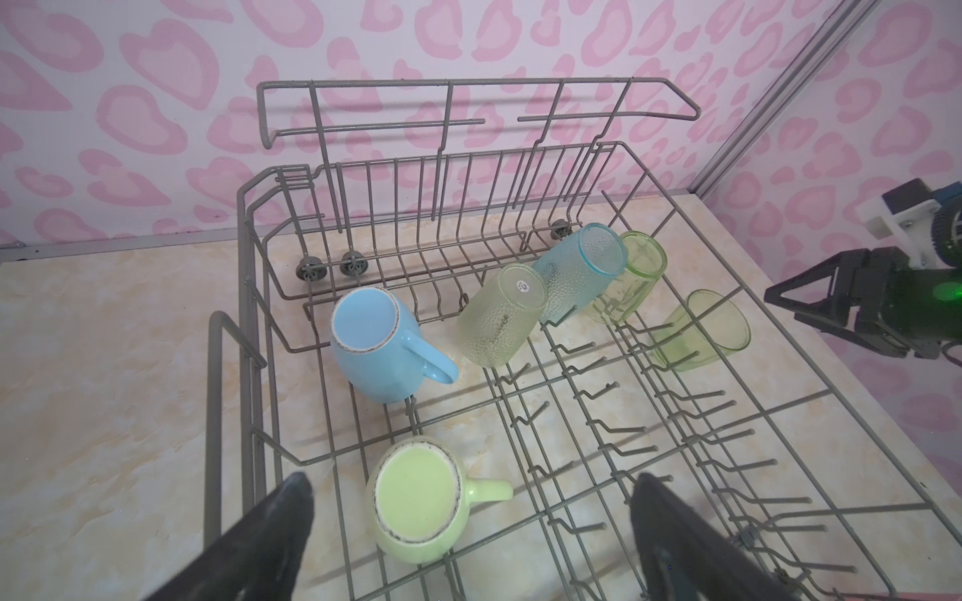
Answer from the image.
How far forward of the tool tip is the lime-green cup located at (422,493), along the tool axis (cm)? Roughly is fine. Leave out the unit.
8
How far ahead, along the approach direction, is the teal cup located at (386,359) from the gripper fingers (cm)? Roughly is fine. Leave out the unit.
16
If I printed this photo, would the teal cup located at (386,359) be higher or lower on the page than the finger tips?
higher
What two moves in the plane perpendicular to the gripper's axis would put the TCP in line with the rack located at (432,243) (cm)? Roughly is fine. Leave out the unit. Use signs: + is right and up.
[-5, -7]
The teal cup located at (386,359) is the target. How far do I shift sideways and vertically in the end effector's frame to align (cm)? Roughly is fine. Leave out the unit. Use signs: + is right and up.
[-6, -7]
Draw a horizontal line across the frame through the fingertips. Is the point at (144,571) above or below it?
below
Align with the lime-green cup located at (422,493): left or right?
left
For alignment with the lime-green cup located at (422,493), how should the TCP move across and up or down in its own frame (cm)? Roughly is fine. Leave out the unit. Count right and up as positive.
[-3, -11]
